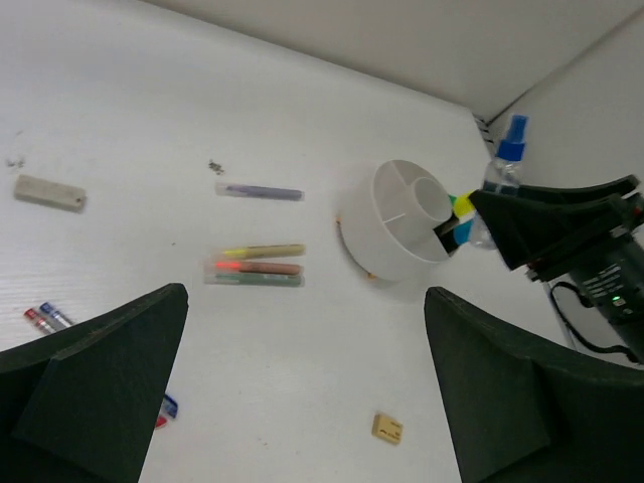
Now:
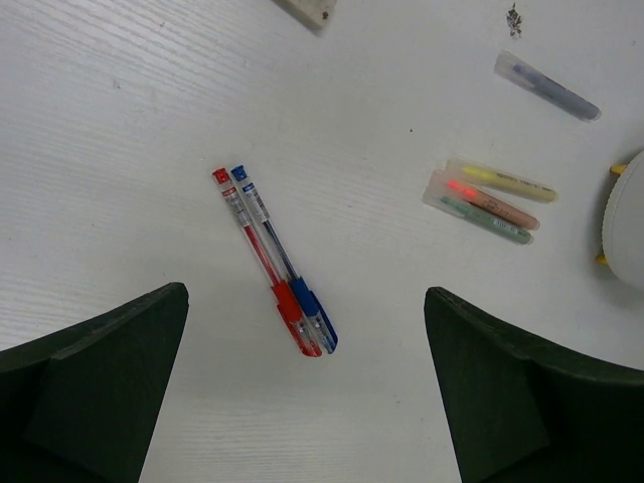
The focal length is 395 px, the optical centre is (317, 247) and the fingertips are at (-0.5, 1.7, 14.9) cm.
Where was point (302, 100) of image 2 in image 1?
[82, 250]
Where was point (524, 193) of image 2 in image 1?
[278, 253]
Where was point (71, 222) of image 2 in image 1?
out of view
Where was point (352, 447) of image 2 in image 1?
out of view
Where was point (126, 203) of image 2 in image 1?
out of view
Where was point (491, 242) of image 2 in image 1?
[272, 291]
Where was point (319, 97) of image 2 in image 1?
[94, 245]
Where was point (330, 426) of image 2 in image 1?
out of view
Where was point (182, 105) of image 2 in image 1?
out of view
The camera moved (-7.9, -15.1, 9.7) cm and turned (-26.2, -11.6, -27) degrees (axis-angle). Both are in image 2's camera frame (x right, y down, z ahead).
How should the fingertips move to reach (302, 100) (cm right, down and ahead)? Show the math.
Match in image 1: (82, 250)
Lens distortion: small
Without the rotation = (82, 250) rotated by (26.2, 11.6, 27) degrees = (219, -31)
Parallax in y = -31 − 100 = -131 px
Pixels from centre = -31 − 247 = -278 px
Depth = (focal length × move down − pixels from centre × move ahead) ÷ parallax = (395 × (-15.1) − (-278) × 9.7) ÷ (-131) = (-5964.5 − (-2696.6)) ÷ (-131) = -3267.9 ÷ (-131) = 24.9 cm
Right of the camera = (x − centre x) × depth ÷ focal length = (302 − 317) × 24.9 ÷ 395 = -0.9 cm
Down from the camera = (y − centre y) × depth ÷ focal length = (100 − 247) × 24.9 ÷ 395 = -9.3 cm
Offset = (right, down, depth) − fingertips = (-0.9, -9.3, 24.9) − (-0.5, 1.7, 14.9) = (-0.4, -11.0, 10.0) cm
Is that point where the fingertips would close? no
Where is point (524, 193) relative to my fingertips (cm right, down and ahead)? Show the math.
Match in image 1: (278, 253)
Lens distortion: small
Without the rotation = (278, 253) rotated by (26.2, 11.6, 27) degrees = (404, 65)
Parallax in y = 65 − 193 = -128 px
Pixels from centre = 65 − 247 = -182 px
Depth = (focal length × move down − pixels from centre × move ahead) ÷ parallax = (395 × (-15.1) − (-182) × 9.7) ÷ (-128) = (-5964.5 − (-1765.4)) ÷ (-128) = -4199.1 ÷ (-128) = 32.8 cm
Right of the camera ≈ 17.4 cm
Down from the camera ≈ -4.5 cm
Offset = (right, down, depth) − fingertips = (17.4, -4.5, 32.8) − (-0.5, 1.7, 14.9) = (17.9, -6.2, 17.9) cm
Is that point where the fingertips would close? no
